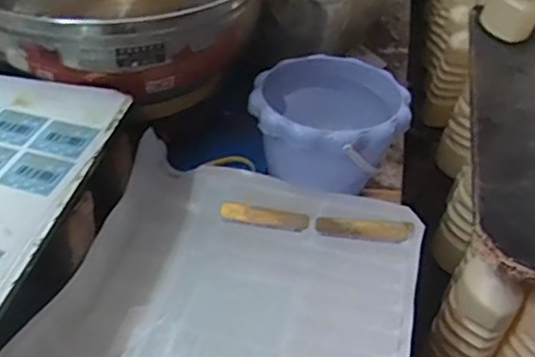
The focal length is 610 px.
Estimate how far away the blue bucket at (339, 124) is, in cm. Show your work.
Endpoints: (248, 110), (411, 110)
Real size: about 17.4 cm
Size in the image = 411 - 248 = 163 px
Distance from the camera = focal length * real size / size in the image = 610 * 17.4 / 163 = 65.1 cm
